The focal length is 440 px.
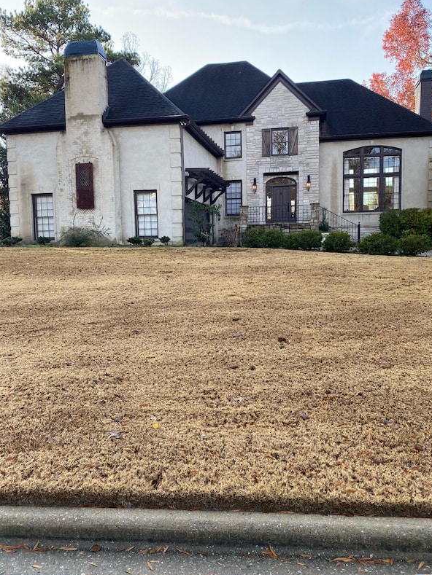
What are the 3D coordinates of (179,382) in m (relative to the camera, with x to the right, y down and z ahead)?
(-0.34, 0.90, 4.20)

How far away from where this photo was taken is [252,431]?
336 centimetres

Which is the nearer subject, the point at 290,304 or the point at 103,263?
the point at 290,304

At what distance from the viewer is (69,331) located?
18.7 ft

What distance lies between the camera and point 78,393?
399 cm

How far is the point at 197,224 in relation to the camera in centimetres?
1701

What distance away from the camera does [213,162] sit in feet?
68.6

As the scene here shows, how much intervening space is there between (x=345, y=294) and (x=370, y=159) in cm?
1575

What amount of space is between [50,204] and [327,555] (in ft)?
57.3

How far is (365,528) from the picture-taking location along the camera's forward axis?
2.43 metres

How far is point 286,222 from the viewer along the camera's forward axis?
19385 millimetres

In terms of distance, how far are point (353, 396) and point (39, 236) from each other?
16.1m

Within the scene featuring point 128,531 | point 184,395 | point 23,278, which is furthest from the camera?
point 23,278

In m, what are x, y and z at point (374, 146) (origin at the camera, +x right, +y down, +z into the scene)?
(7.46, -6.62, 20.50)

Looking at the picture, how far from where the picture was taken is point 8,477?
9.48 feet

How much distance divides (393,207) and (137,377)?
19402 mm

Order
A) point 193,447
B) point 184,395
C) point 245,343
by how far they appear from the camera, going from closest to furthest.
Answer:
1. point 193,447
2. point 184,395
3. point 245,343

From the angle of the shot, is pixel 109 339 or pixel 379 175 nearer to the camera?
pixel 109 339

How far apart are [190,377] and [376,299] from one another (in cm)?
384

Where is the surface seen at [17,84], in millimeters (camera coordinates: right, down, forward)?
(-11130, -11401, 24544)

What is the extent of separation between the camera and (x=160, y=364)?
4593 mm

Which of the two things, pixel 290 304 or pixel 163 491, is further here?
pixel 290 304

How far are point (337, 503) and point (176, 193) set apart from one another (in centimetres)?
1457
